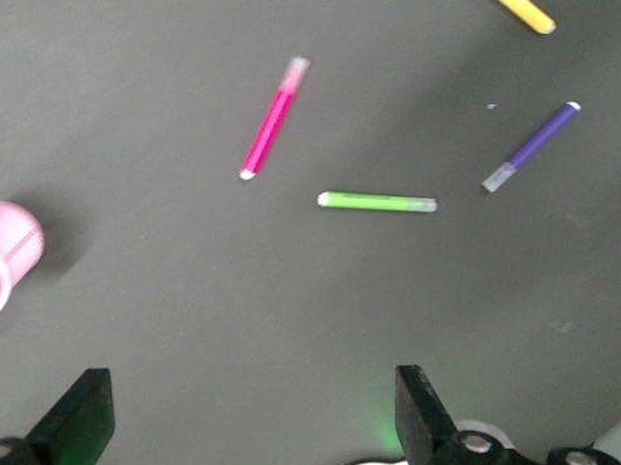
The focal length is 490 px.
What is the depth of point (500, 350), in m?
0.632
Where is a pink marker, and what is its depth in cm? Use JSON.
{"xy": [298, 66], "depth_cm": 49.2}
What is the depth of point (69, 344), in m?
0.549
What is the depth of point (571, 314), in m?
0.630
